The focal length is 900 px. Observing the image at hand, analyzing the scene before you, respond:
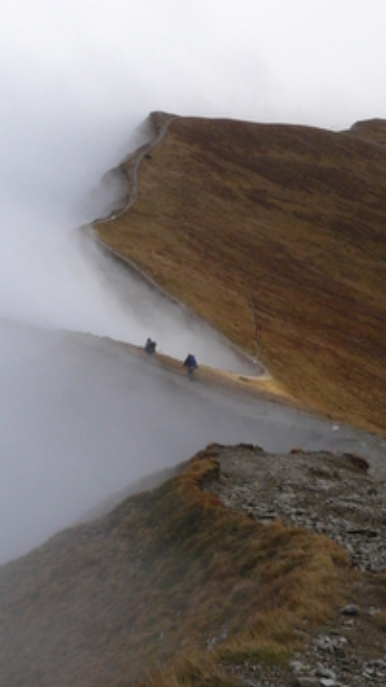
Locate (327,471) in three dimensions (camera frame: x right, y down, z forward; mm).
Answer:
(4046, 3829, 27479)

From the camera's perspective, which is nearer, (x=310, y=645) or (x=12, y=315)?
(x=310, y=645)

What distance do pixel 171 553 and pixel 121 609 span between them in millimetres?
1670

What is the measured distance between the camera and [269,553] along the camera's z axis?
712 inches

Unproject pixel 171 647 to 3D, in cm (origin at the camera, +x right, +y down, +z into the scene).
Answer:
(-36, 527, 1620)

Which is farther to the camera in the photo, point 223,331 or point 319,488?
point 223,331

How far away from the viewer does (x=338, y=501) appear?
23155mm

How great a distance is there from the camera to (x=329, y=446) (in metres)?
37.0

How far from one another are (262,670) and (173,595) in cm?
786

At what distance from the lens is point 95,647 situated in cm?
1985

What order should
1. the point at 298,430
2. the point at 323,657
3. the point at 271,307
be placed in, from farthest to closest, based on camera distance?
the point at 271,307, the point at 298,430, the point at 323,657

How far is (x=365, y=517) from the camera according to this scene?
70.5ft

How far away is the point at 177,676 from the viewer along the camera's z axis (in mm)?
11300

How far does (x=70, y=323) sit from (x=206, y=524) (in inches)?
1596

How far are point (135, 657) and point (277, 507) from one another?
6.17m

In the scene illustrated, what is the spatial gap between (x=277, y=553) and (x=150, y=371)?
1141 inches

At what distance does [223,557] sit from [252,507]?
121 inches

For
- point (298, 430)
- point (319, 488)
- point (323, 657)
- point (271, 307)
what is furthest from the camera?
point (271, 307)

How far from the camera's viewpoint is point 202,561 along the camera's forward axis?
780 inches

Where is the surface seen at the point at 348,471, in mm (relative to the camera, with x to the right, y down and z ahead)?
(4967, 4063, 29145)

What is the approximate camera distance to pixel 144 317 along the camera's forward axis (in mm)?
62864

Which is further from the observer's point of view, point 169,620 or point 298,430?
point 298,430

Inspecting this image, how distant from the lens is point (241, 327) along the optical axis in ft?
203
